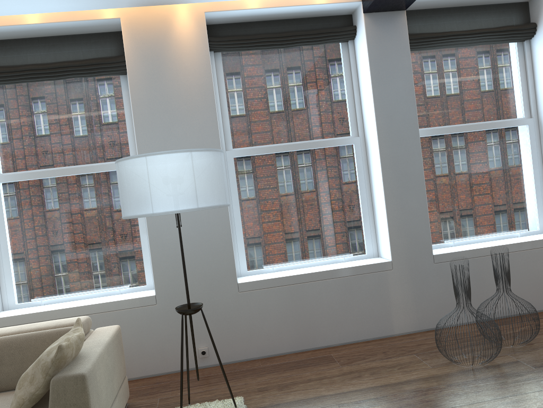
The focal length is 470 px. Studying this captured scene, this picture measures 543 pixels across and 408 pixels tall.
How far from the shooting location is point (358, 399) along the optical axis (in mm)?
3082

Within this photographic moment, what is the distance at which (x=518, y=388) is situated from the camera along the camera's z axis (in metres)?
2.97

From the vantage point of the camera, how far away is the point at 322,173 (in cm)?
448

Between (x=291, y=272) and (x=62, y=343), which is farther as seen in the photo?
(x=291, y=272)

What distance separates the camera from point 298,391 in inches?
130

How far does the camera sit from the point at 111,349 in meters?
3.09

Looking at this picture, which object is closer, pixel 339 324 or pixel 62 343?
pixel 62 343

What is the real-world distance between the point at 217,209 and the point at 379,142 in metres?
1.56

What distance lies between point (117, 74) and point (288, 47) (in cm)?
157

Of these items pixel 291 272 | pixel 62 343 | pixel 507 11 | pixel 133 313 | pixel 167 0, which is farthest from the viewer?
pixel 507 11

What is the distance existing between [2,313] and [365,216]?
3.33 m

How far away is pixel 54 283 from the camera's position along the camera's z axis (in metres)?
4.17

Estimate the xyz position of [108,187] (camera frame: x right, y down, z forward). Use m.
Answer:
(-1.46, -0.15, 4.22)

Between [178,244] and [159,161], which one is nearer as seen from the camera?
[159,161]

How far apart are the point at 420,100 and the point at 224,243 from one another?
239 cm

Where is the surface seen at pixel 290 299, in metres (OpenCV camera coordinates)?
(0.17, 0.84, 4.11)

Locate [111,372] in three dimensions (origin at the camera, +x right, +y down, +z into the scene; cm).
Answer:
(-102, 107, 300)

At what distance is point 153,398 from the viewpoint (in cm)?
351

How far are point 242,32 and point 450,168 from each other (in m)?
2.40

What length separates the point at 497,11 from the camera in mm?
4648

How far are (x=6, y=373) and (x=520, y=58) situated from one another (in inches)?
206

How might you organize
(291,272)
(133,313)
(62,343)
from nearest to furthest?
(62,343) → (133,313) → (291,272)

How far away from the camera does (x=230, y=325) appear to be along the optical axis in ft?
13.3
